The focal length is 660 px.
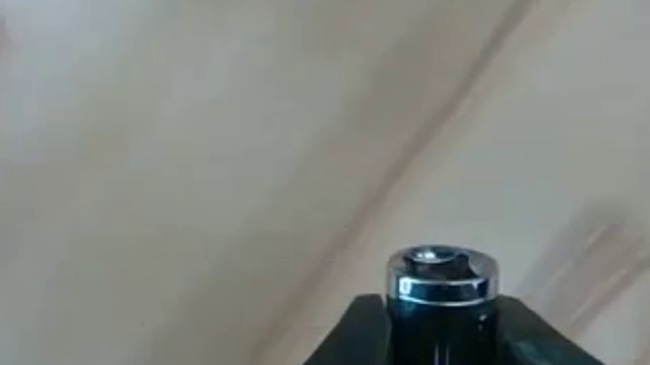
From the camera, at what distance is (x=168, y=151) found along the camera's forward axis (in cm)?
23.2

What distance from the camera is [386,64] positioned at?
232 millimetres

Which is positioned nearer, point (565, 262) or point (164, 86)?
point (565, 262)

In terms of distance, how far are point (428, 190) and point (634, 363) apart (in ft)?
0.287

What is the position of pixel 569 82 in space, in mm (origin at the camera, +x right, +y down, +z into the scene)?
(85, -35, 224)

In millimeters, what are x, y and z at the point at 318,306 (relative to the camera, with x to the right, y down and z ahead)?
(-2, 41, 217)

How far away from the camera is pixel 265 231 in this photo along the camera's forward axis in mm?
224

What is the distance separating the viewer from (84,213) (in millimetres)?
231

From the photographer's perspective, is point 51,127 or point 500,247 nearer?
point 500,247

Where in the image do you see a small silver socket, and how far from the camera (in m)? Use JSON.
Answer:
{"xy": [443, 345], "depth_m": 0.091}

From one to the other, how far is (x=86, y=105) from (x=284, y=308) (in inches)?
3.93

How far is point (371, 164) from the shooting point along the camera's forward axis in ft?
0.738

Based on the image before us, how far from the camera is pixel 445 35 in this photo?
0.232m

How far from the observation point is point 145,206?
22.9 centimetres

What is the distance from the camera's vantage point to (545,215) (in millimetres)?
216

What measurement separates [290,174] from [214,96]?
0.127 ft

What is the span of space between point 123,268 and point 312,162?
73mm

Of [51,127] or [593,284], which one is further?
[51,127]
